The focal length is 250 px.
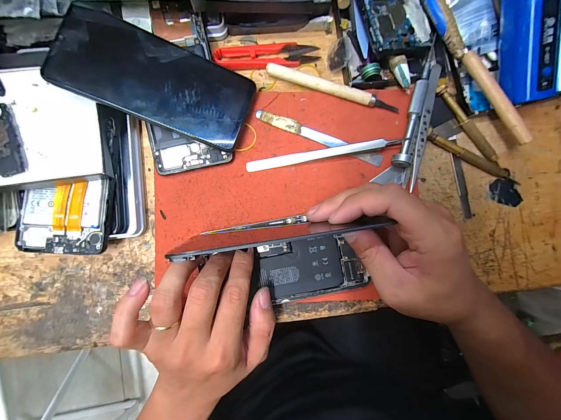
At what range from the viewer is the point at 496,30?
0.23m

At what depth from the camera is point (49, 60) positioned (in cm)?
19.2

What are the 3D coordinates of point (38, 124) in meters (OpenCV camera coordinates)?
(-0.209, -0.074, 0.216)

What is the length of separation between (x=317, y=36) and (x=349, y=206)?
191mm

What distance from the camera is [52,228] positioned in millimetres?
215

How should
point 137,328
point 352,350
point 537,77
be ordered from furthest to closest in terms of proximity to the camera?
point 352,350, point 537,77, point 137,328

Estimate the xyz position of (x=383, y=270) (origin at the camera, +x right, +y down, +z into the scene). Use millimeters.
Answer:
(75, 45, 183)

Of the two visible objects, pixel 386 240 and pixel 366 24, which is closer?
pixel 386 240

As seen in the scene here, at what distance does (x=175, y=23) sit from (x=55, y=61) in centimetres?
10.0

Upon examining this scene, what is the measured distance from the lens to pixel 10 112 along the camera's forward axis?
21.1cm

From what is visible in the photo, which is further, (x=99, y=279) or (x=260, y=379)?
(x=260, y=379)

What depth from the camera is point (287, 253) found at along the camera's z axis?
0.23 m

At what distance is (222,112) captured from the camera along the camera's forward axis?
0.733 ft

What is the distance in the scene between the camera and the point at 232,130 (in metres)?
0.23

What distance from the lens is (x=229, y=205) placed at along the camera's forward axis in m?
0.24

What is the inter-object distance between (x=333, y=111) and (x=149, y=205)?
0.20 m

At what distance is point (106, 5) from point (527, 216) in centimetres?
43.7

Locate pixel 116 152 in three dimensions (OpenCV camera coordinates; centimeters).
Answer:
(-14.9, -5.2, 22.7)

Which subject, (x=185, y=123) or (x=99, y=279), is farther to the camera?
(x=99, y=279)

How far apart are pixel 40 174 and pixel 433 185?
35.9 cm

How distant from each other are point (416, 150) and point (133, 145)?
26.3 centimetres

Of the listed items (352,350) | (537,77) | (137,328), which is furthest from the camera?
(352,350)

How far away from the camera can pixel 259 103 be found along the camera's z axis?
0.24 m
